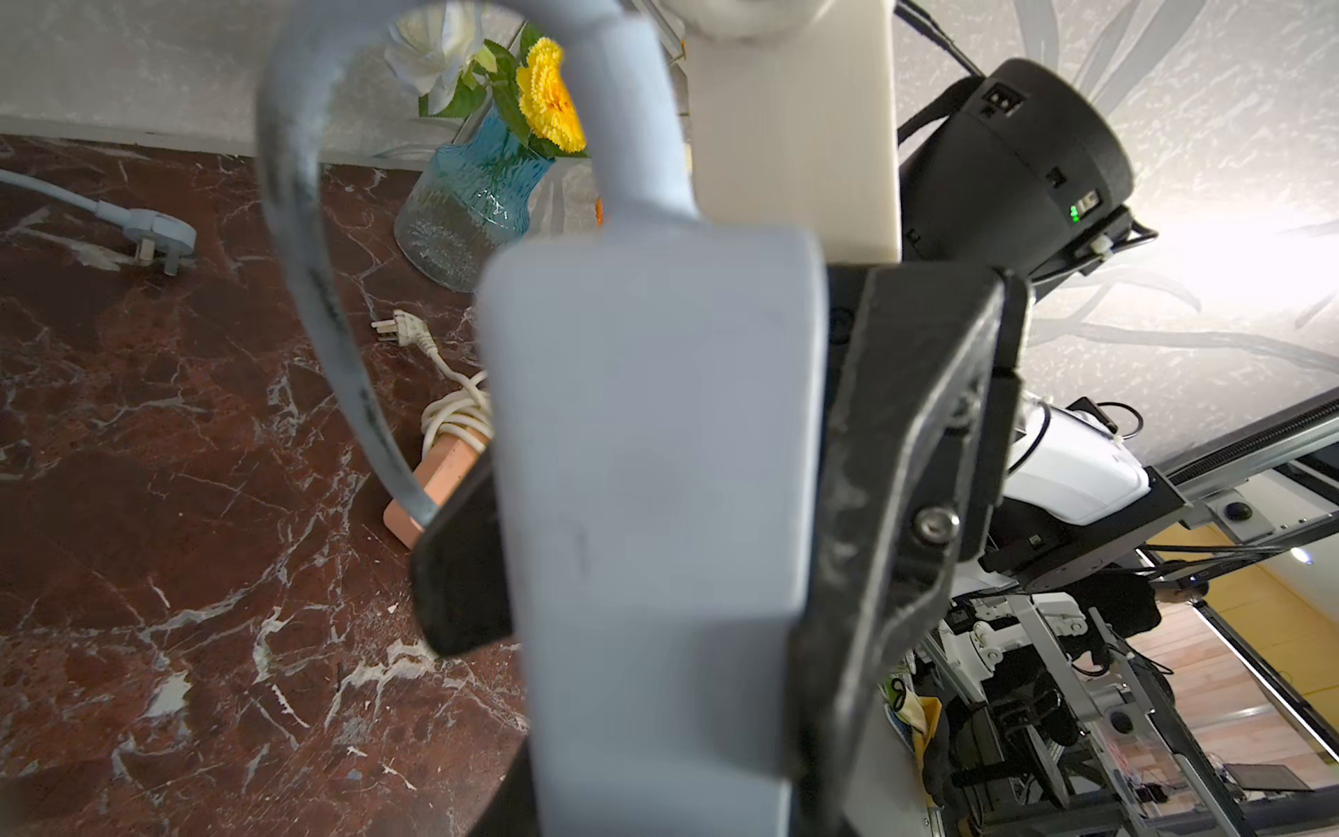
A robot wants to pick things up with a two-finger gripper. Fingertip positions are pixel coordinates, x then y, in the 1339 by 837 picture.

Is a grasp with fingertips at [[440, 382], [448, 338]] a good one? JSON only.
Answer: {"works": false, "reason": "misses"}

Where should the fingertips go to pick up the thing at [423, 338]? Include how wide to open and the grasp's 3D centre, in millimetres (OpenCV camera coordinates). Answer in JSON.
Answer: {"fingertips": [[357, 322], [444, 351]], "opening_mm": 87, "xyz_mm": [-276, -77, 492]}

